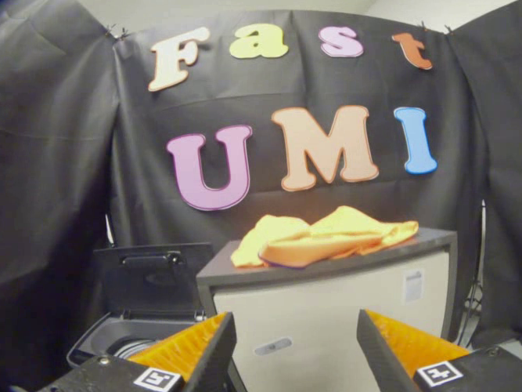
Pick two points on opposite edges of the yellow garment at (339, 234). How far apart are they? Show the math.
True size ≈ 27.7 cm
Edges: (239, 247), (417, 225)
Apparent size = √((417 − 239)² + (247 − 225)²) = 179 px
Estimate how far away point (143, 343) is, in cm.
50.4
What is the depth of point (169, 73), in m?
0.750
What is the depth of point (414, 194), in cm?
87.6
